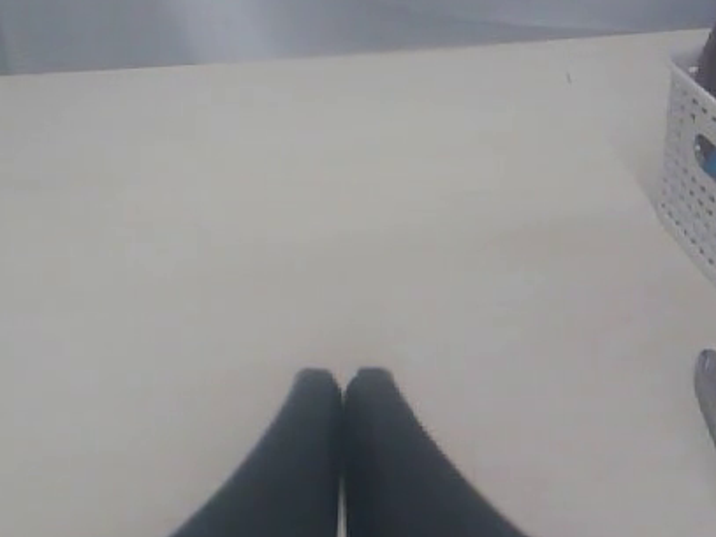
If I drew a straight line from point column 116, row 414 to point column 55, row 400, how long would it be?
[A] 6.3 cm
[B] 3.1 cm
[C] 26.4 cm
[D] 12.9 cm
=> B
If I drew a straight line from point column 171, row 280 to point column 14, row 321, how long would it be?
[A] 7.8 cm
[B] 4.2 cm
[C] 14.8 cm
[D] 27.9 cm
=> A
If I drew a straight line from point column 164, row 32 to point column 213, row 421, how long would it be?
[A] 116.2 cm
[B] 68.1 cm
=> B
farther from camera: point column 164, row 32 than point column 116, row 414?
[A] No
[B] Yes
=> B
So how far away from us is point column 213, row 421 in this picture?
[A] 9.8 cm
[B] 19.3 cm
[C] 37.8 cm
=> C
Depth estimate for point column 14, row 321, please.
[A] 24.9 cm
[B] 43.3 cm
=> B
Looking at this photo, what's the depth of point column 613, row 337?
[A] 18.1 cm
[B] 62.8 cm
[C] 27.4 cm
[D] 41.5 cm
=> D
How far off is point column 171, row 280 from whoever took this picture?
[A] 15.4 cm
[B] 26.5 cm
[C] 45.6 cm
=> C
